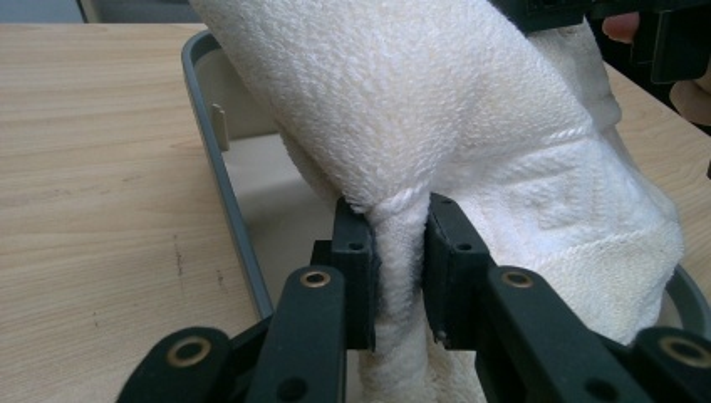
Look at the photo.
[request] Would you say the surface at (213, 120) lies more than 400 mm from where the camera is?
A) Yes
B) No
[reply] B
[request] Depth-wise, which is further back, the surface at (59, 180) or the surface at (403, 116)?
A) the surface at (59, 180)
B) the surface at (403, 116)
[reply] A
[request] how far is it the surface at (213, 120) to the surface at (403, 116)
A) 101 mm
B) 25 mm
C) 202 mm
D) 50 mm
[reply] C
[request] Tell me how far into the scene the surface at (17, 304) sits, measured from the camera.
A) 276 mm
B) 184 mm
[reply] B
